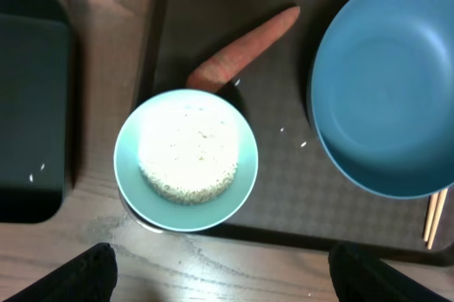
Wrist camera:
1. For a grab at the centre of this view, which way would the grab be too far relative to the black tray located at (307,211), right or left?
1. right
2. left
2
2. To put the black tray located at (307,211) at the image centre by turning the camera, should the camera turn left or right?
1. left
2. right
2
